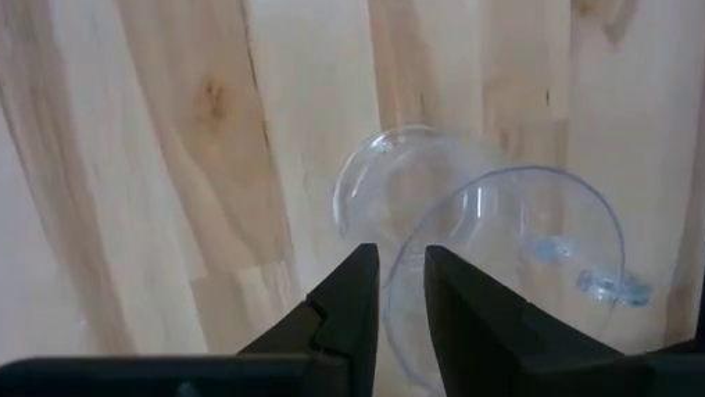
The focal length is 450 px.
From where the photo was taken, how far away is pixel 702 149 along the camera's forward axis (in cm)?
23.5

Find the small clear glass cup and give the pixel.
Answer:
(471, 236)

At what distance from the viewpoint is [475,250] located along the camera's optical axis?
8.38 inches

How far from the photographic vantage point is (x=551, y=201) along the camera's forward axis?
217mm

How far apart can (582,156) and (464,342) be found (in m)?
0.171

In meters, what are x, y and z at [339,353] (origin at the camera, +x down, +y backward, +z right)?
(0.020, -0.059, -0.002)

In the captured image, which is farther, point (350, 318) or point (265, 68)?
point (265, 68)

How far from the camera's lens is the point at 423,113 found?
185 mm

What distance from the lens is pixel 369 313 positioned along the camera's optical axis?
0.244ft

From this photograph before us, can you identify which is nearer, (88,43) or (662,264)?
(88,43)

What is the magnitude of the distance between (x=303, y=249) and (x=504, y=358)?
133 millimetres

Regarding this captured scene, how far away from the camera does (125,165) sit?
6.30 inches

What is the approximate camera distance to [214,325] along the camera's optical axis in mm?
187

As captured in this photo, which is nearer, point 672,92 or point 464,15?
point 464,15

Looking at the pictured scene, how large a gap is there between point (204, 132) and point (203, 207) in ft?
0.094

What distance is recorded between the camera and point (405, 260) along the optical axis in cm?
20.4

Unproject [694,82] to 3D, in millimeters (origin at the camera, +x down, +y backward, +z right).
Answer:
(-59, -220, 173)

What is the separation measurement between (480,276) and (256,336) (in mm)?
134
